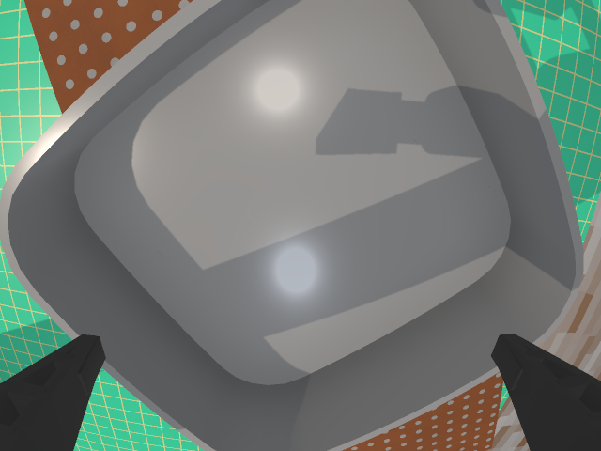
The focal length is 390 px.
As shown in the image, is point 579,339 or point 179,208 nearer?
point 179,208

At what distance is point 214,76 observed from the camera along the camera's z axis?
0.17 meters

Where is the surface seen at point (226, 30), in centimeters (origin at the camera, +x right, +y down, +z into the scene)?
(-3.3, -9.0, 16.4)

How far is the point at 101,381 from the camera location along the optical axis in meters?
0.25

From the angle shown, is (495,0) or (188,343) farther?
(188,343)

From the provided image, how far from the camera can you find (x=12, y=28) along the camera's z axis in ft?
0.50

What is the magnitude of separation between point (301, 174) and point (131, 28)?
11.2 cm

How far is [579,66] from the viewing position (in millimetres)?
181

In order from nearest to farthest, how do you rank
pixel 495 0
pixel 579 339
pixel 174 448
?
pixel 495 0 < pixel 174 448 < pixel 579 339

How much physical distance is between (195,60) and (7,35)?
0.11 m

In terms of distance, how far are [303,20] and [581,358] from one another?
5.662 feet

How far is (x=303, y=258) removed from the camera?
21.4cm

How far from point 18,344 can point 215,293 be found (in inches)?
6.79

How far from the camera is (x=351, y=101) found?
181mm

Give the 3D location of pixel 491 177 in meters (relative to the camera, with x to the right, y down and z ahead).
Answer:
(0.107, -0.027, 0.202)

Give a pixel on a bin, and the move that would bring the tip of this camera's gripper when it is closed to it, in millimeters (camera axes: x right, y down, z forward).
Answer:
(301, 216), offset (-1, -37, 110)

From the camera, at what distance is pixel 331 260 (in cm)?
21.5

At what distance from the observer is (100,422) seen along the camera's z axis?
0.891 ft
